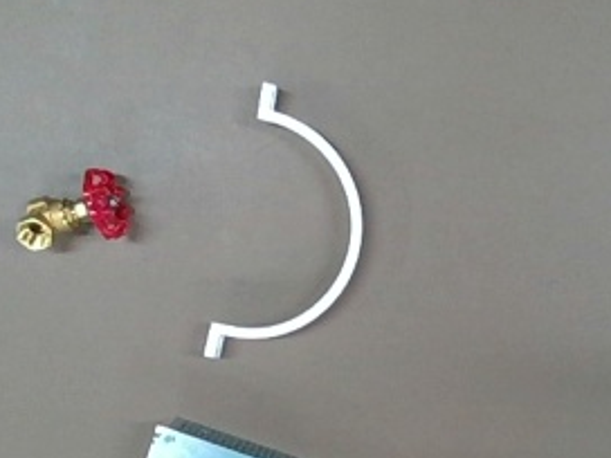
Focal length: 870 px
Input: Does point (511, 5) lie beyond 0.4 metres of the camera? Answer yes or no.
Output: yes
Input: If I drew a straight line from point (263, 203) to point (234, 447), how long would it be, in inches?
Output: About 7.0 inches, straight-line.
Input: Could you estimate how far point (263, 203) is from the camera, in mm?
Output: 643 millimetres.
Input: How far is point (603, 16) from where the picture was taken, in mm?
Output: Its depth is about 626 millimetres.
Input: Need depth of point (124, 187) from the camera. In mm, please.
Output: Roughly 649 millimetres from the viewpoint.
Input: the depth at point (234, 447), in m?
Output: 0.615 metres or so.
